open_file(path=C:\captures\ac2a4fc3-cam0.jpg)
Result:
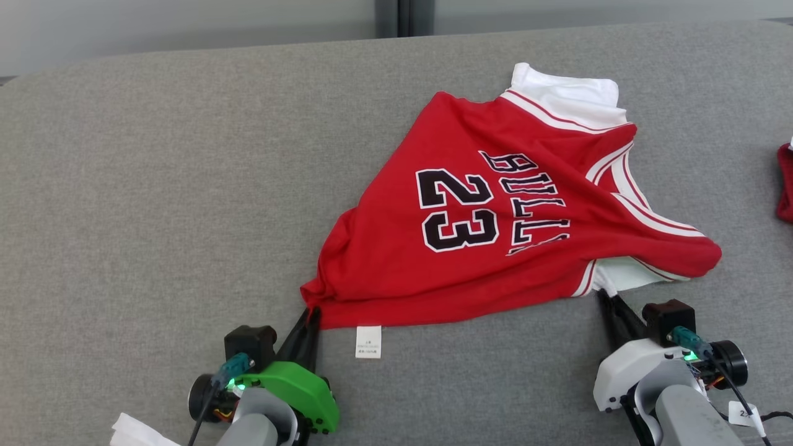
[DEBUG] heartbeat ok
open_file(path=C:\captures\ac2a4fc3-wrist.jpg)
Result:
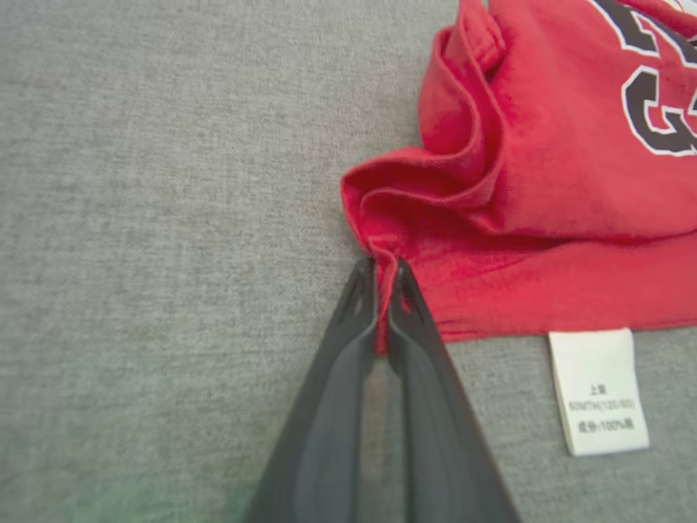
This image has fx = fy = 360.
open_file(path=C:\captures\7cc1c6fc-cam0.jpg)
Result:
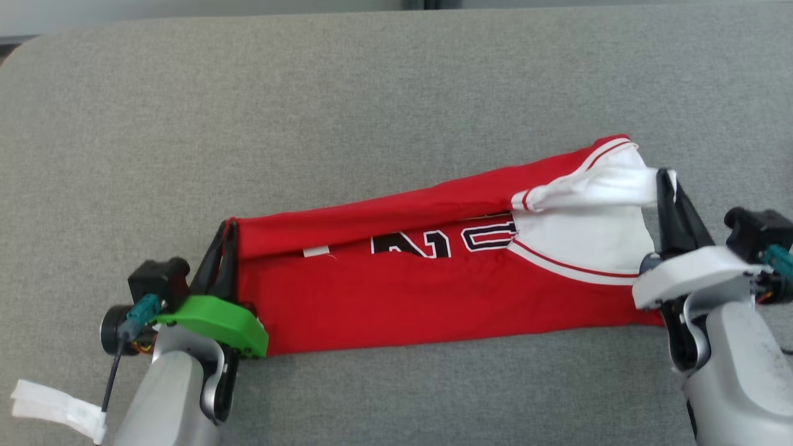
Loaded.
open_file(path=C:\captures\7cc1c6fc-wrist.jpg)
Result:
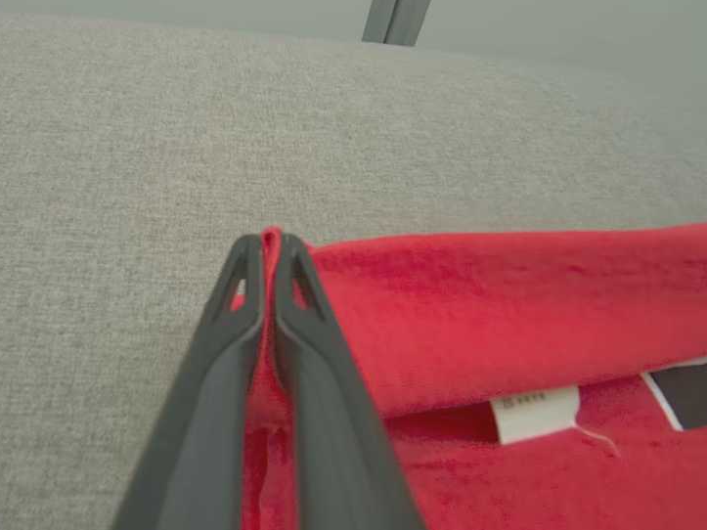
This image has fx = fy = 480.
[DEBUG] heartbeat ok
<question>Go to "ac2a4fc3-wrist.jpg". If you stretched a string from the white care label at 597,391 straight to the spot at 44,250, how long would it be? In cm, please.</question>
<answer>around 14.4 cm</answer>
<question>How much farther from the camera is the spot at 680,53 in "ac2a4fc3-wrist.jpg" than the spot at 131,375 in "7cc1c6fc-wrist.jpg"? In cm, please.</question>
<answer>2.2 cm</answer>
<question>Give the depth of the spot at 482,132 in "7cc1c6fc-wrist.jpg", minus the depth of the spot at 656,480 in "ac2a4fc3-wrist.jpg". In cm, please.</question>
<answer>17.6 cm</answer>
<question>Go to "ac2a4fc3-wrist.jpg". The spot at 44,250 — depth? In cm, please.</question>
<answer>around 8.4 cm</answer>
